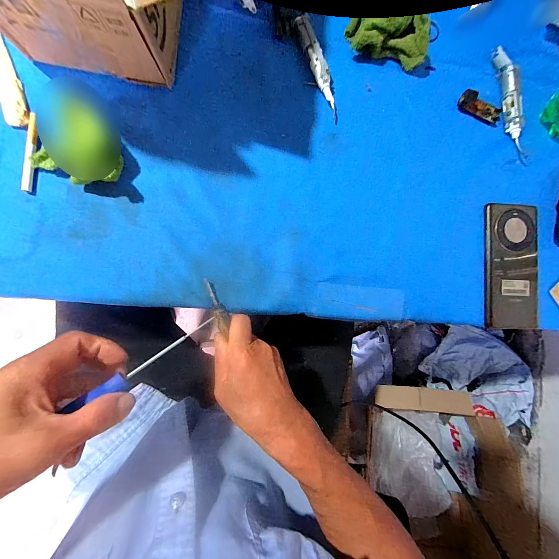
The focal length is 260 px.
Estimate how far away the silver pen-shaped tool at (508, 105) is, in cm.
35.3
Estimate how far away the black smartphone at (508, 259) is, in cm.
35.0
